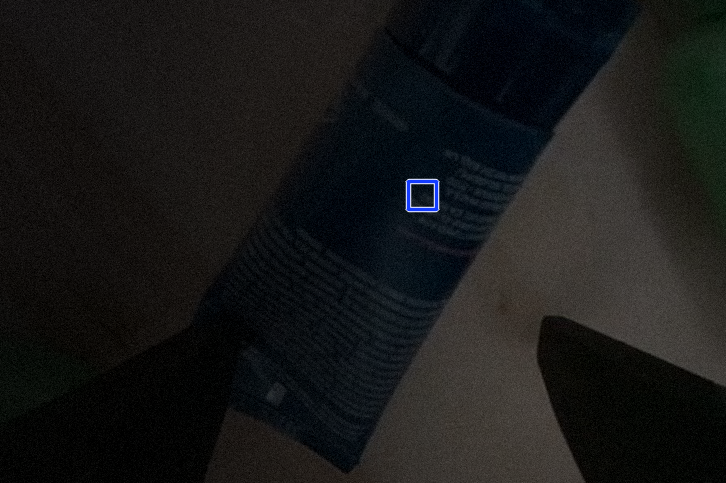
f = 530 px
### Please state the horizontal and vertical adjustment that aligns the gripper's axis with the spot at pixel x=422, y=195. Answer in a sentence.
I'd say 0.2 cm to the right and 3.5 cm up.

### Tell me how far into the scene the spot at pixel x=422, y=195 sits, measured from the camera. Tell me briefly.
Somewhere near 7.8 cm.

